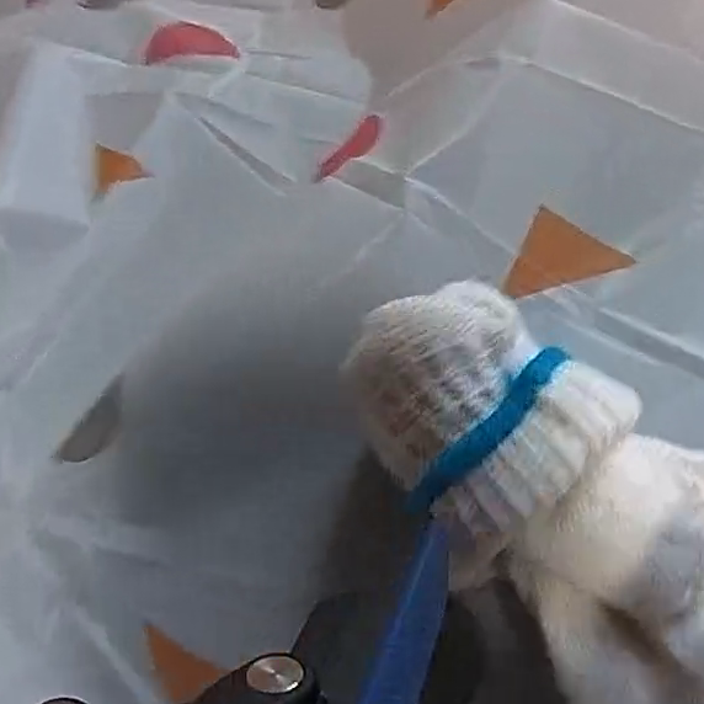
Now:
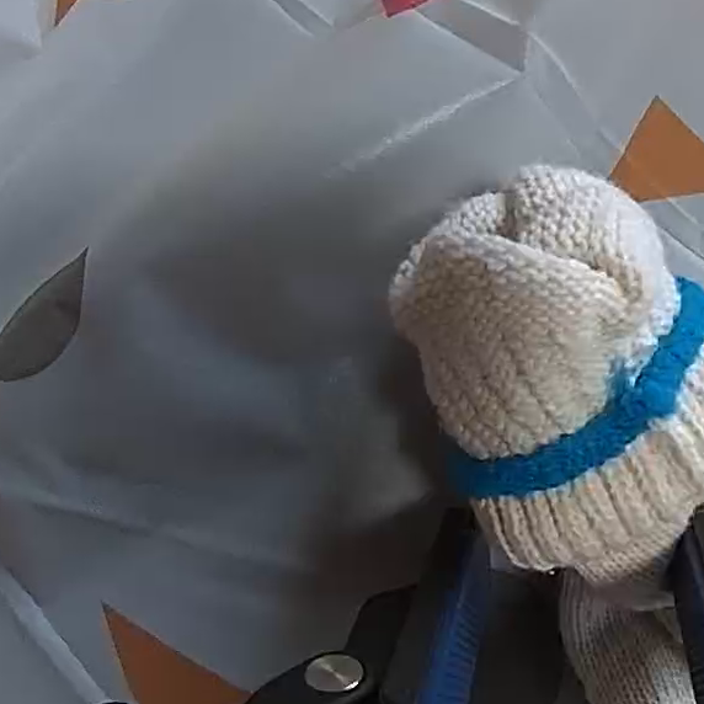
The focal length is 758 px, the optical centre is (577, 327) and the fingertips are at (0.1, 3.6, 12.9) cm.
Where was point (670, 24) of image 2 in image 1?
[539, 144]
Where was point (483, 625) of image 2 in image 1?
[434, 633]
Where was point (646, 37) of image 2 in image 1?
[519, 160]
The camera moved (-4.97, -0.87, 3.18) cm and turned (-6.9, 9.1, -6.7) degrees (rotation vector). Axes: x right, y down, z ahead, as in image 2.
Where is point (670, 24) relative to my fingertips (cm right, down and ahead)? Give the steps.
Same point in image 1: (539, 144)
Lens distortion: large, but it has little effect on this depth
Corrected for the turn = (539, 144) rotated by (6.9, -9.1, 6.7) degrees = (441, 29)
Disparity in x = 441 − 670 = -229 px
Pixels from centre = 441 − 577 = -136 px
Depth = (focal length × move right − pixels from centre × move ahead) ÷ disparity = (758 × (-4.97) − (-136) × 3.18) ÷ (-229) = (-3767.26 − (-432.48)) ÷ (-229) = -3334.78 ÷ (-229) = 14.6 cm
Right of the camera ≈ 1.9 cm
Down from the camera ≈ -6.2 cm
From the fingertips = (right, down, depth) − fingertips = (1.9, -6.2, 14.6) − (0.1, 3.6, 12.9) = (1.8, -9.8, 1.7) cm
Is that point where the fingertips would close? no
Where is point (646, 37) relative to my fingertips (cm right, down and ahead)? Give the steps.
Same point in image 1: (519, 160)
Lens distortion: large, but it has little effect on this depth
Corrected for the turn = (519, 160) rotated by (6.9, -9.1, 6.7) degrees = (418, 43)
Disparity in x = 418 − 646 = -228 px
Pixels from centre = 418 − 577 = -159 px
Depth = (focal length × move right − pixels from centre × move ahead) ÷ disparity = (758 × (-4.97) − (-159) × 3.18) ÷ (-228) = (-3767.26 − (-505.62)) ÷ (-228) = -3261.64 ÷ (-228) = 14.3 cm
Right of the camera ≈ 1.4 cm
Down from the camera ≈ -5.8 cm
From the fingertips = (right, down, depth) − fingertips = (1.4, -5.8, 14.3) − (0.1, 3.6, 12.9) = (1.3, -9.4, 1.4) cm
Is that point where the fingertips would close? no
